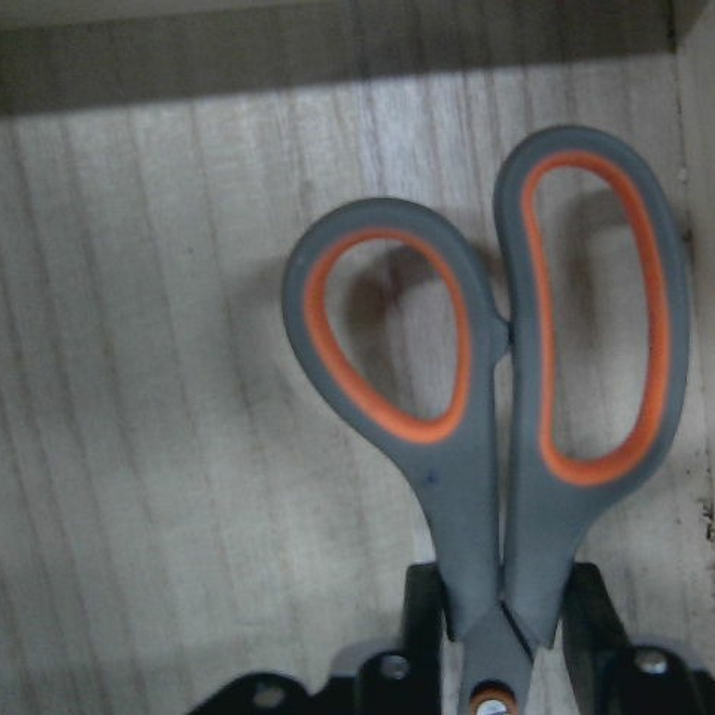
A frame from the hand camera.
sideways + vertical offset from gripper axis to the handle at [560, 492]
[cm] Roughly is fine.
Right: 1 cm and up: 4 cm

What's the distance from my viewpoint to the handle at [560, 492]? [cm] Roughly is fine.
13 cm

